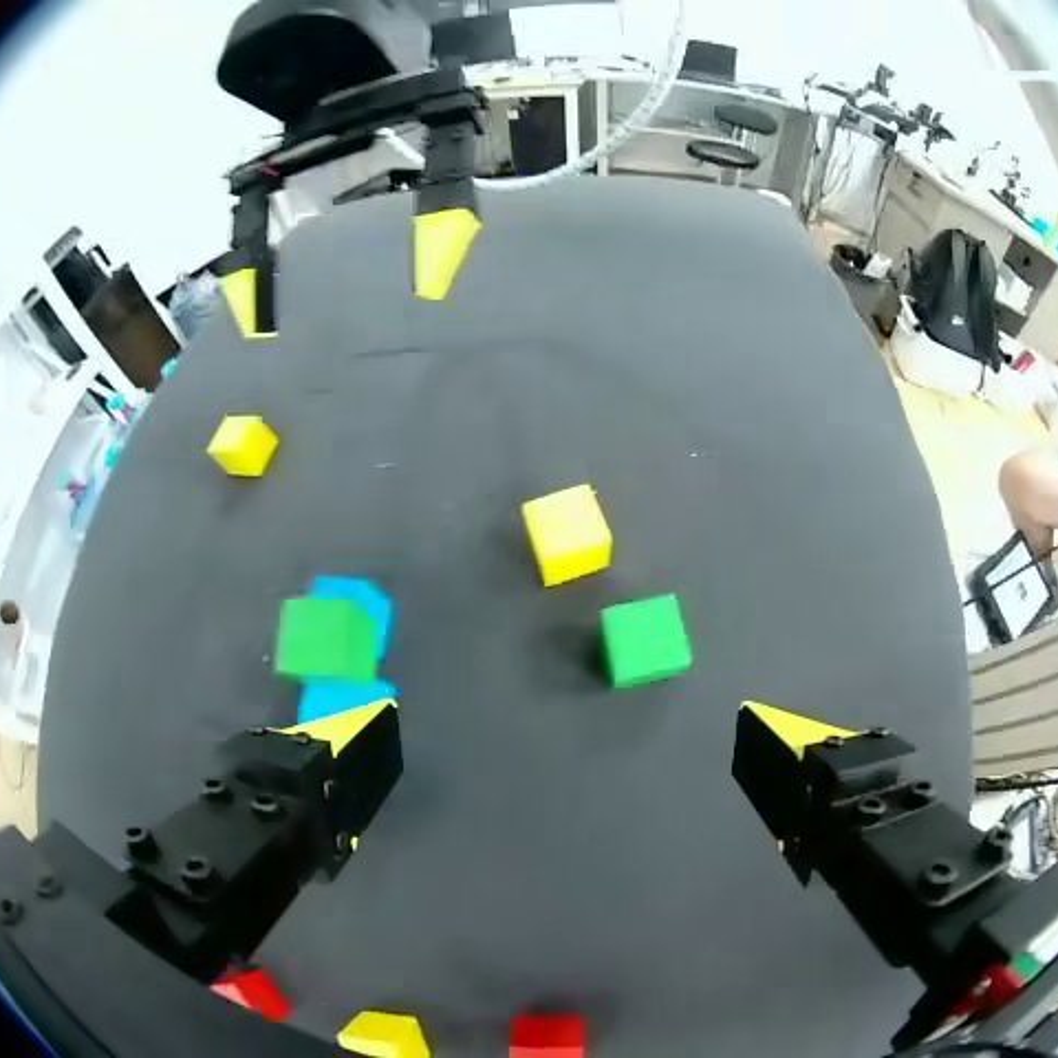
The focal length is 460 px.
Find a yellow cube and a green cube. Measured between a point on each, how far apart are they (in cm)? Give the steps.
Yellow cube: at (571, 538), depth: about 19.6 cm
Green cube: at (644, 633), depth: about 17.7 cm
Offset across the image: about 4.7 cm
Depth offset = 19.6 - 17.7 = 1.9 cm
Distance = sqrt(offset across the image^2 + depth offset^2) = sqrt(4.7^2 + 1.9^2) = 5.1 cm
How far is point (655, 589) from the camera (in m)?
0.216
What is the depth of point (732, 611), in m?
0.210
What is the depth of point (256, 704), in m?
0.194
